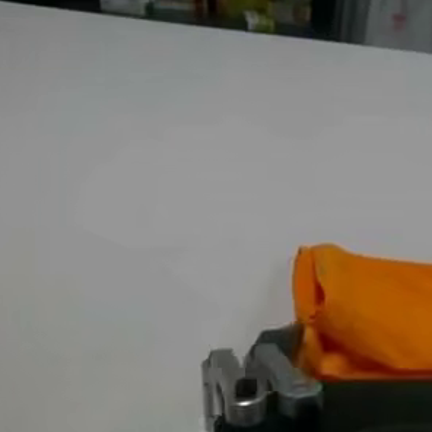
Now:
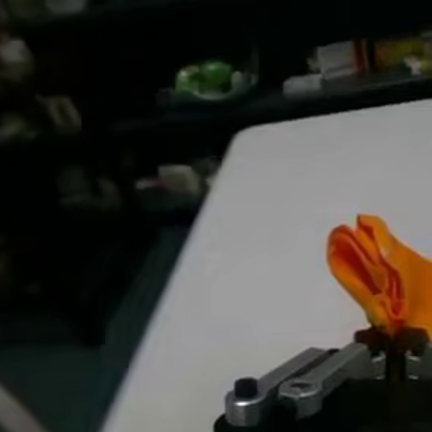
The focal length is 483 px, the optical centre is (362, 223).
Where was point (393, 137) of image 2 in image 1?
[117, 47]
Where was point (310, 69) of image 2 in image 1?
out of view
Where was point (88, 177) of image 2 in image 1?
out of view
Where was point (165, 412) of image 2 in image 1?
out of view
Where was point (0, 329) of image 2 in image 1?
out of view
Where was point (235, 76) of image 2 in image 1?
out of view
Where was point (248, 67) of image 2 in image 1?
out of view
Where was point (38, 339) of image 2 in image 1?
out of view
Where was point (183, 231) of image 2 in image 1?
out of view
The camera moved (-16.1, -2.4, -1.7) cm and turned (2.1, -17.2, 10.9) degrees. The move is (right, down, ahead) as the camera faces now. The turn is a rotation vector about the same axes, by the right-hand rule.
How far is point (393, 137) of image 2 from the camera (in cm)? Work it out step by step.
In image 1: (117, 47)
Lens distortion: small
With the camera's turn undone = (117, 47) rotated by (-2.1, 17.2, -10.9) degrees = (257, 115)
Disparity in x = 257 - 393 = -136 px
Pixels from centre = 257 - 362 = -105 px
Depth = (focal length · move right - pixels from centre · move ahead) / disparity = (483 · (-16.1) - (-105) · (-1.7)) / (-136) = (-7776.3 - 178.5) / (-136) = -7954.8 / (-136) = 58.5 cm
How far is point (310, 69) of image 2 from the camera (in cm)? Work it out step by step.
In image 1: out of view, so can't triangulate
Depth ≈ 174.7 cm
